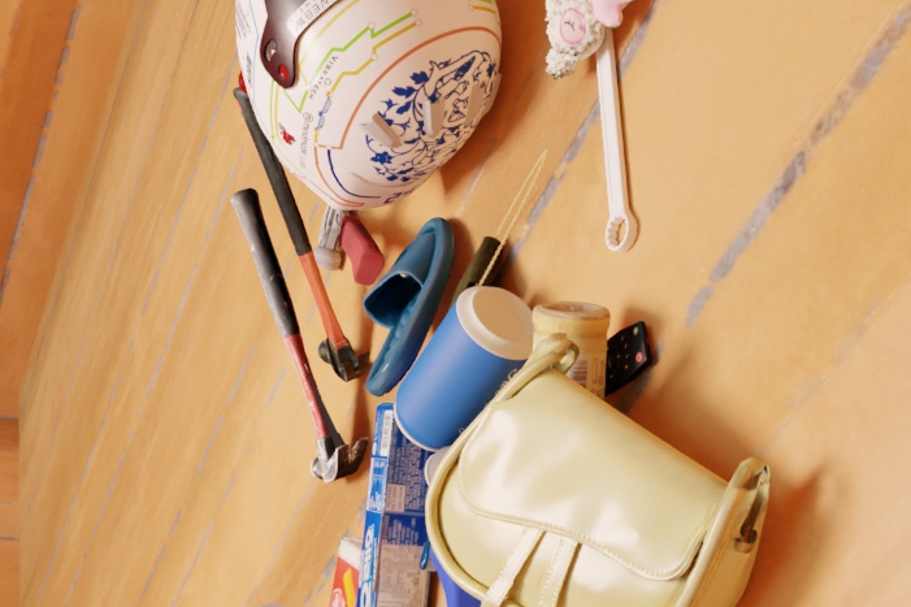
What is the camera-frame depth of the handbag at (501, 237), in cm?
101.2
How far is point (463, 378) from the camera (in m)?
0.978
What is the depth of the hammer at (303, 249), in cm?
124.1
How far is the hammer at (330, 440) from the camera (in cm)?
127.2
